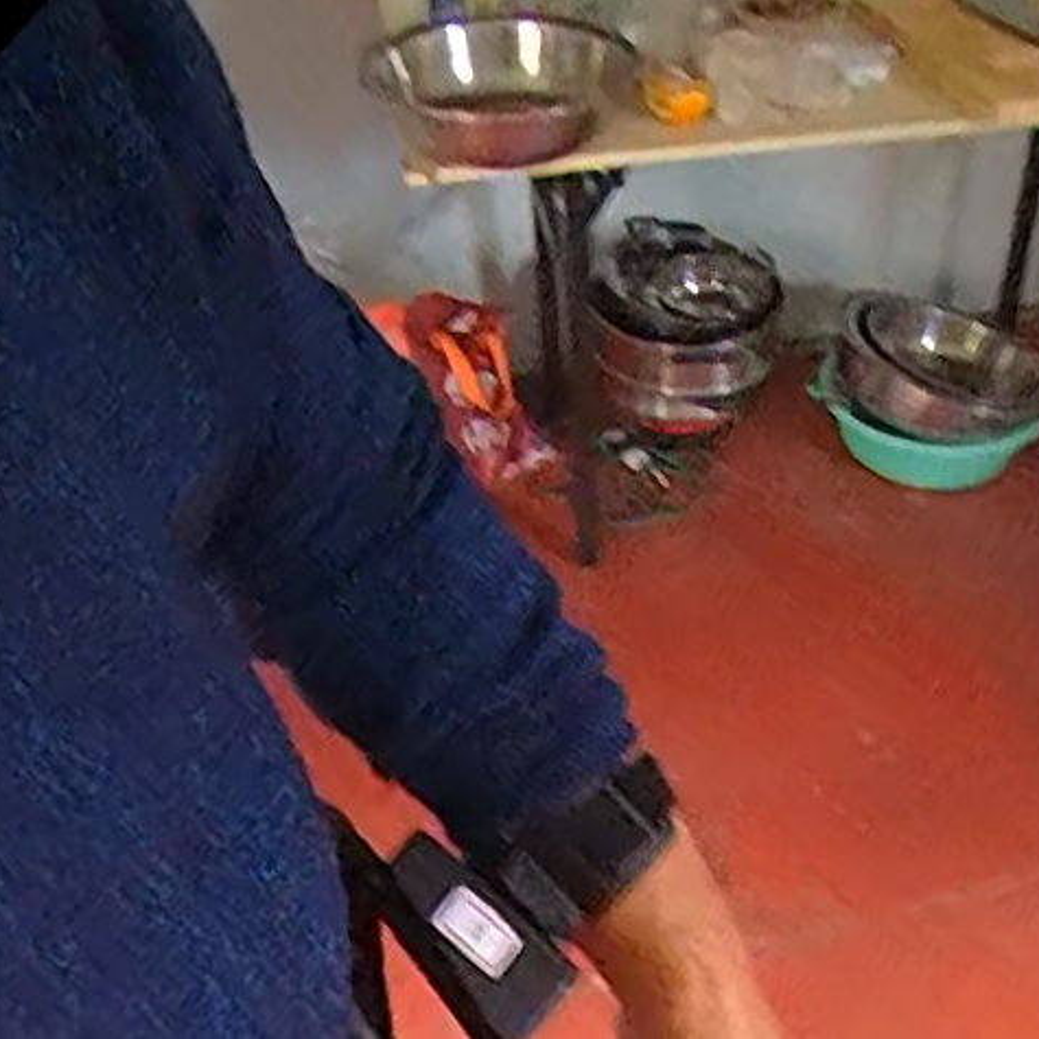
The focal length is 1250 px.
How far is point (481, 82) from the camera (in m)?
1.304
